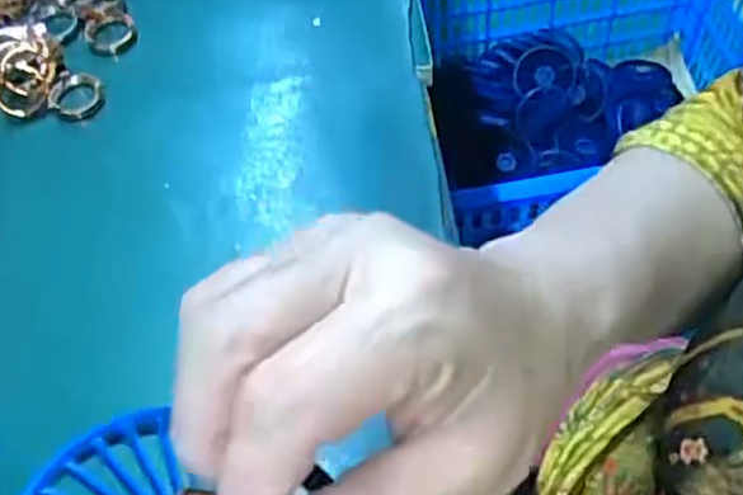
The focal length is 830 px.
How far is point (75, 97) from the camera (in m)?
0.42
